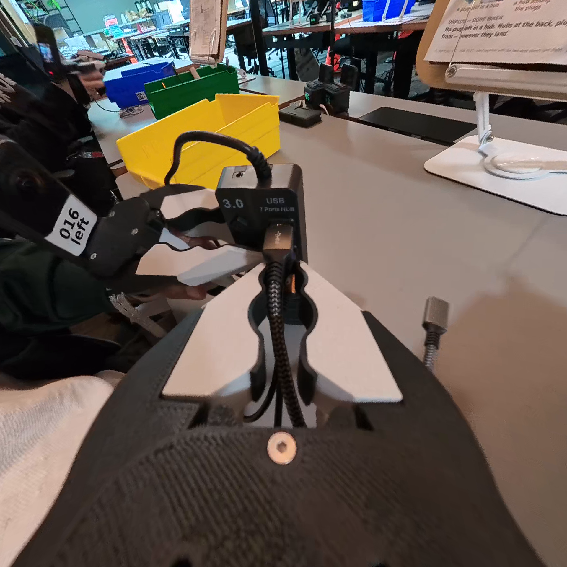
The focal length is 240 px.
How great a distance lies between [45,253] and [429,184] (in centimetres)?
54.8

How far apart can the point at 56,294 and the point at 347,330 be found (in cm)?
34.7

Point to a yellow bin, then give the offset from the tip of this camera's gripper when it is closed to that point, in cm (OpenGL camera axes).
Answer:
[245, 122], offset (-7.3, 29.3, -30.3)

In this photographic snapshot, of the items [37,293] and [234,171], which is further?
[37,293]

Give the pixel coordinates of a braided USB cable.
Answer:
[276,322]

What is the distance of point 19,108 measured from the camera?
736mm

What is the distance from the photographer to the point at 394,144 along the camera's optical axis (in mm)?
502

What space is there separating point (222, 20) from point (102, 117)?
2.141 ft

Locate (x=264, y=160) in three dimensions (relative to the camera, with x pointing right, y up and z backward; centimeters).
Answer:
(-0.9, 6.2, -12.0)

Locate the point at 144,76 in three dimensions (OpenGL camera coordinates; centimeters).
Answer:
(-60.9, 90.3, -104.0)

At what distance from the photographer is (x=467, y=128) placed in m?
0.495

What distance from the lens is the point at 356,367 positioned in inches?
2.81

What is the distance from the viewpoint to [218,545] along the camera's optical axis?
1.50 inches

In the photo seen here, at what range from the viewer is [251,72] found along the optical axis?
158.05 inches

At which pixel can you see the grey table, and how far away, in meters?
(399,214), 0.364 meters

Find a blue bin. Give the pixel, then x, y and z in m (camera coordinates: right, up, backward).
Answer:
[135,83], at (-0.654, 0.883, -1.048)

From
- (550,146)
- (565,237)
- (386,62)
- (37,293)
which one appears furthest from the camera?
(386,62)

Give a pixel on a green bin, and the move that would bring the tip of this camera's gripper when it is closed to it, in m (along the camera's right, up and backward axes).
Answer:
[190, 89], offset (-0.282, 0.575, -0.568)

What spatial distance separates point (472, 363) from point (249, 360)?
0.793 ft

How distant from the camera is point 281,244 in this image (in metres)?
0.126

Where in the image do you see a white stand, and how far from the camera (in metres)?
(506, 172), 0.373 metres

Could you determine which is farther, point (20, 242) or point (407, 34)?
point (407, 34)

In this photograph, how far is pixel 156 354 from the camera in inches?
2.95
